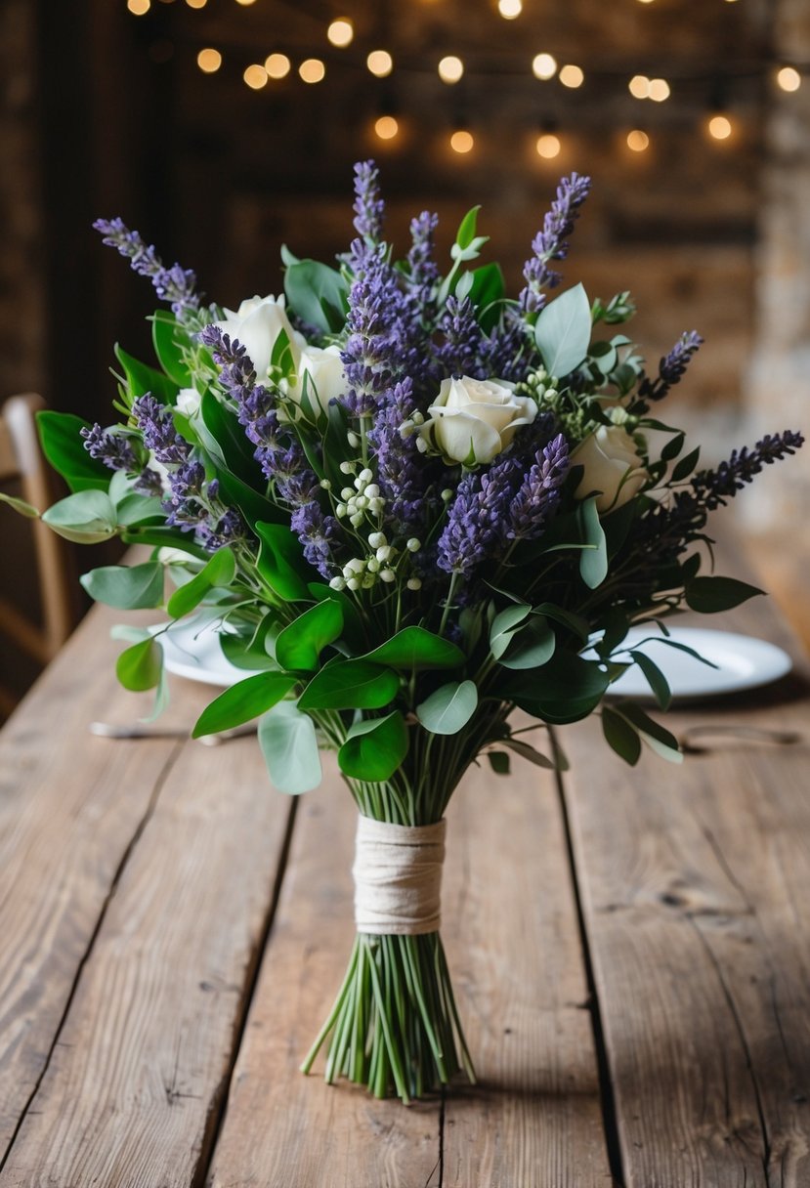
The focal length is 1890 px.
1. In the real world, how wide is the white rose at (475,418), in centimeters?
5.1 centimeters
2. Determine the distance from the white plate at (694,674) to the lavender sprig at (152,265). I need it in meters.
0.735 meters
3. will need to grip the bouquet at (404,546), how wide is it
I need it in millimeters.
331 millimeters
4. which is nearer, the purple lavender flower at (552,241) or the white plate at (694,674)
the purple lavender flower
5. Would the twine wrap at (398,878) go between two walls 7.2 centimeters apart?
yes
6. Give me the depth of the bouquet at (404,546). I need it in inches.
33.1 inches
